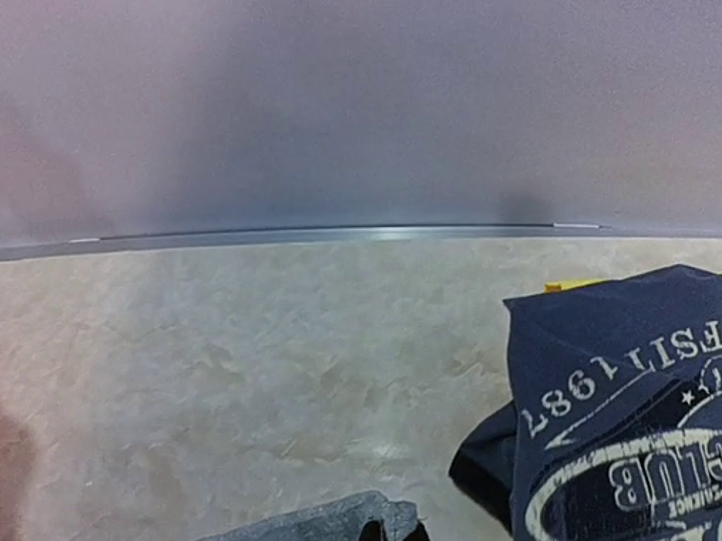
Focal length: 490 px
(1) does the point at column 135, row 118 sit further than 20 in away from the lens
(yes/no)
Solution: No.
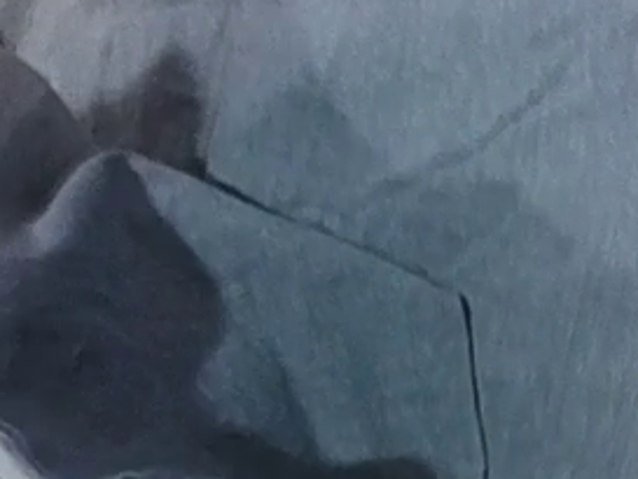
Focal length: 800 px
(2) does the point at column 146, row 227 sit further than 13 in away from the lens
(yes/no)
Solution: No.
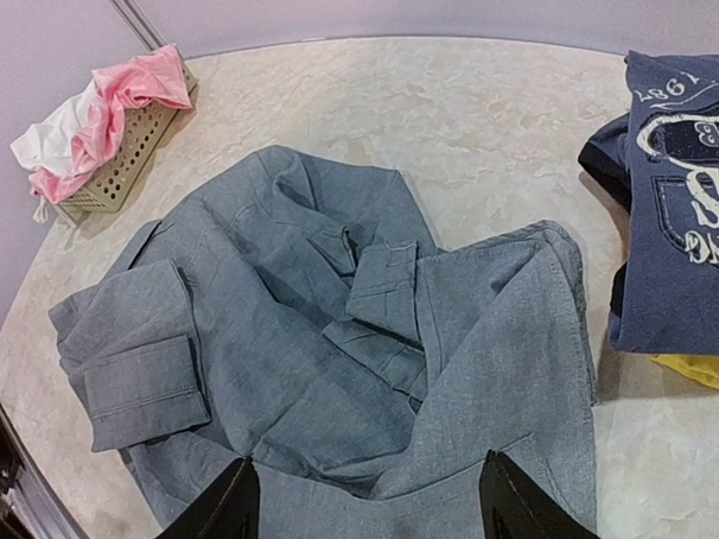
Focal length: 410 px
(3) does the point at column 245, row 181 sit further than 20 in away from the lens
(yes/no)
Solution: No.
